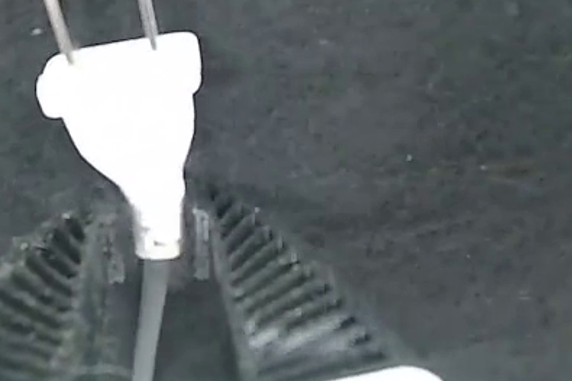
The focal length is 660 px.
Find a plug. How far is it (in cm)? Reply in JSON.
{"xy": [119, 94], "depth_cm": 9.9}
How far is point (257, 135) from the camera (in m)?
0.11
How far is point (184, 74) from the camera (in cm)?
9.9
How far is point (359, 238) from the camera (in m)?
0.12
